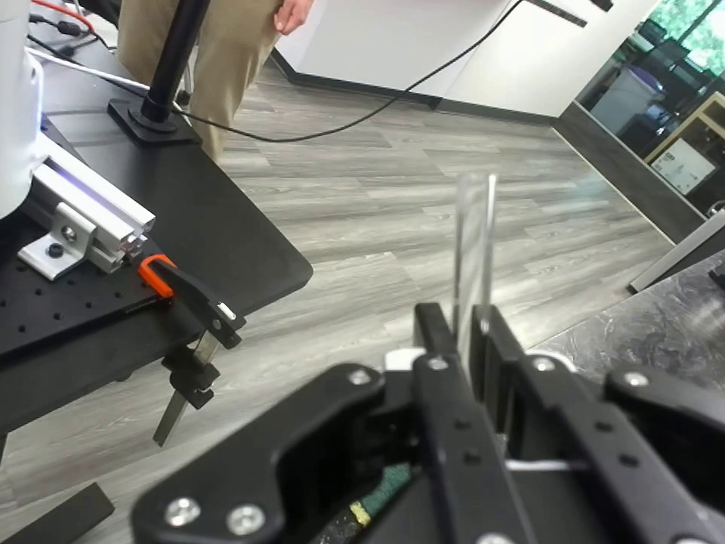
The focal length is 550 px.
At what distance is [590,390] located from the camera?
0.115 m

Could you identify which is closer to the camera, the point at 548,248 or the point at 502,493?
the point at 502,493

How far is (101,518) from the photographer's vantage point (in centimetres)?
109.9

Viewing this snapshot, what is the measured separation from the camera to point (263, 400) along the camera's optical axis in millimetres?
1513

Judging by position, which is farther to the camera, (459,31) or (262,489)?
(459,31)

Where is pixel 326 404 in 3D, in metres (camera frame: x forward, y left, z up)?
(0.110, 0.007, -0.026)

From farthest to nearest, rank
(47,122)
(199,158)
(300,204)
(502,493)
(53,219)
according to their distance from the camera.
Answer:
(300,204), (199,158), (47,122), (53,219), (502,493)

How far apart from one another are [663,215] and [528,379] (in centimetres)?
487.0

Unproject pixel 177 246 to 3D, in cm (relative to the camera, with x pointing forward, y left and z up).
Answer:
(54.8, 18.3, 2.5)

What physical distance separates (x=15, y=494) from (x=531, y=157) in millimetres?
3704

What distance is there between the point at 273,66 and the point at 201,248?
2.651m

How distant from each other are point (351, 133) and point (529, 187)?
53.59 inches

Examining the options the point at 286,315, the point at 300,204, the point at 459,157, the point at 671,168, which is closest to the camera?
the point at 286,315

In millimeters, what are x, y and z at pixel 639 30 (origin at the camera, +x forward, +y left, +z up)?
(4473, -2224, 1941)

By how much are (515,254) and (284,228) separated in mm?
1320

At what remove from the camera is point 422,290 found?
87.26 inches

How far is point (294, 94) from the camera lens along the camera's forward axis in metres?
2.872

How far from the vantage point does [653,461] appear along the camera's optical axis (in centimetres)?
8.8

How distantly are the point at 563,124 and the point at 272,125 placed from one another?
3.262 metres

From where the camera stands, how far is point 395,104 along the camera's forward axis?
11.316ft

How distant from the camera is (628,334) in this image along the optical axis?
88.8 cm

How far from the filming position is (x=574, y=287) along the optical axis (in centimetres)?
291.3

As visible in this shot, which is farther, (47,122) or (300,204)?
(300,204)
